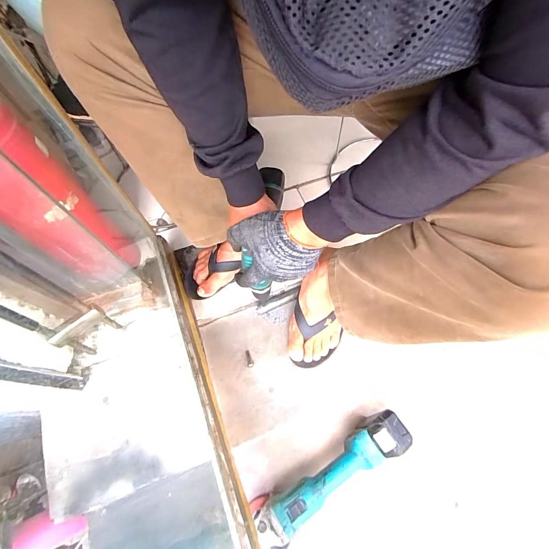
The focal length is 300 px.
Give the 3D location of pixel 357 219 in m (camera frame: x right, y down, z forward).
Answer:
(0.090, -0.059, 0.319)

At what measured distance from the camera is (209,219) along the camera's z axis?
22.40 inches

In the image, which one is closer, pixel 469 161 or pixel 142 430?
pixel 469 161

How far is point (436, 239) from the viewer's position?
0.971ft

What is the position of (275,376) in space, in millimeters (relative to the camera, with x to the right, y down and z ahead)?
(3, 216, 633)

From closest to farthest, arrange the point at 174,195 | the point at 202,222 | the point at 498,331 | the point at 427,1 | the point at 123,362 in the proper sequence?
the point at 427,1, the point at 498,331, the point at 174,195, the point at 202,222, the point at 123,362

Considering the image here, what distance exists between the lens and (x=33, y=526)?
2.045 feet

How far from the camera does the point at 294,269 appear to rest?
433mm

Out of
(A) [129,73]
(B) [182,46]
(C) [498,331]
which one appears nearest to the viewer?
(C) [498,331]

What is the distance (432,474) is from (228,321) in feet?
3.310

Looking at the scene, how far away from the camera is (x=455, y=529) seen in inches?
37.42

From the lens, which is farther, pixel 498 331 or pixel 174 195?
pixel 174 195

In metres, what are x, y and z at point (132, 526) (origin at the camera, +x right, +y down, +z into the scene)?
(-0.284, 0.507, 0.611)

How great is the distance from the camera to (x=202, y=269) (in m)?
0.665

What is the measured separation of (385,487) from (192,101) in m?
1.316

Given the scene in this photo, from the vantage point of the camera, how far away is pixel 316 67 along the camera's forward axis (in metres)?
0.161

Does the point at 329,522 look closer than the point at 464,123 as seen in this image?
No

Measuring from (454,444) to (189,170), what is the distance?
1.314 metres

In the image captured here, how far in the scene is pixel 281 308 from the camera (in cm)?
68.4

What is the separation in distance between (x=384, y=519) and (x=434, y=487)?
0.683 ft

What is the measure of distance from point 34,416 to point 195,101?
861 mm

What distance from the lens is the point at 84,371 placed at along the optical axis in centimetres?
64.0

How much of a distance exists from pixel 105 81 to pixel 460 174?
0.400 meters
